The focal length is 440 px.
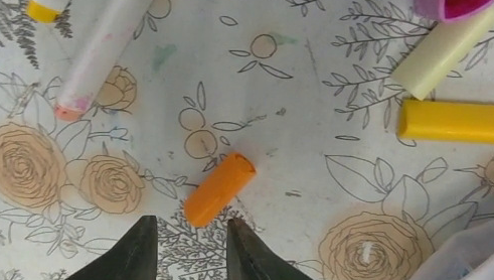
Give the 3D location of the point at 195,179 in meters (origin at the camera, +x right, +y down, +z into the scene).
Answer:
(-0.020, 0.015, 0.168)

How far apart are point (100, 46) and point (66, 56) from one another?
2.3cm

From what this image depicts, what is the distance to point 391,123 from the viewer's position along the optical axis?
15.3 cm

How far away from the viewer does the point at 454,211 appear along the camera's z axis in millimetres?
159

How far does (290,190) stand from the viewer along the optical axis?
0.16 m

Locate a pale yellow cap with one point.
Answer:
[446,51]

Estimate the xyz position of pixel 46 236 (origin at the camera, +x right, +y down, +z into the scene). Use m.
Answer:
(-0.091, 0.043, 0.186)

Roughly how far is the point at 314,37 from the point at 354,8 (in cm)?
1.5

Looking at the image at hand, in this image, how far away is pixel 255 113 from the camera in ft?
0.52

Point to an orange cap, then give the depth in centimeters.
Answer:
[219,188], 16.2 centimeters

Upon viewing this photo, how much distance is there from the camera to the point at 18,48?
16.2 centimetres

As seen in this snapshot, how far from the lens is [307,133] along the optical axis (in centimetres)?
15.7

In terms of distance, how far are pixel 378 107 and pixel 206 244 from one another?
83mm

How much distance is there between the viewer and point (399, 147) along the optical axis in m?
0.15

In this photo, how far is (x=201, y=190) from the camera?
165 mm

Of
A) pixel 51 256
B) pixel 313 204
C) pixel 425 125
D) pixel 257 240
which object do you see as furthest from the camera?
pixel 51 256

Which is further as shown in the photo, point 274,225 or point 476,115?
point 274,225

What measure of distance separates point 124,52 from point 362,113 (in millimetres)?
86

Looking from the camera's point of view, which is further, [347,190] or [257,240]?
[347,190]
